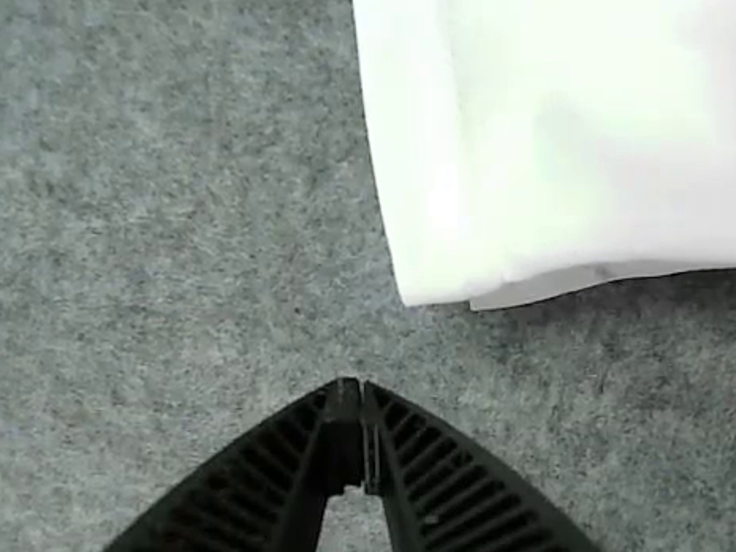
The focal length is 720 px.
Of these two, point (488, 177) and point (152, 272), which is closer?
point (488, 177)

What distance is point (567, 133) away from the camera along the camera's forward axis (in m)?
0.143

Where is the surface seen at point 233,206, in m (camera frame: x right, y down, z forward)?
(-0.031, -0.016, 0.168)

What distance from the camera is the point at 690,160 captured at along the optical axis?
142 mm

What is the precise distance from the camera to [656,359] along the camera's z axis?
0.521 ft

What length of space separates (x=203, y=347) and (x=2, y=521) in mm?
80

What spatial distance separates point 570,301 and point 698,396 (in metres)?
0.036

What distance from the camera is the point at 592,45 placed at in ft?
0.473

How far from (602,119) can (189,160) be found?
0.091 m

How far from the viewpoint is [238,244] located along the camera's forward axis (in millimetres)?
169

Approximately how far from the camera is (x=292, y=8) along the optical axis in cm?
15.6

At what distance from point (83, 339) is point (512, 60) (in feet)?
0.400

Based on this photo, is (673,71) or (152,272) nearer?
(673,71)

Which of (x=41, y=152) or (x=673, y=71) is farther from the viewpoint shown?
(x=41, y=152)

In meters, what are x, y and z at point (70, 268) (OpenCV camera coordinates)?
(-0.072, -0.002, 0.178)

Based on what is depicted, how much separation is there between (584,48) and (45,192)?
0.127 m

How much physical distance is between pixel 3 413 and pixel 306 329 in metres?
0.086

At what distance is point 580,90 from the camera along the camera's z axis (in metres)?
0.144

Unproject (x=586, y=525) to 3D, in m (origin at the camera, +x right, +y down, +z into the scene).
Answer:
(0.052, 0.060, 0.171)

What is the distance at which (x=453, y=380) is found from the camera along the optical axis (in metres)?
0.168

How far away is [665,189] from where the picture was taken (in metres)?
0.142
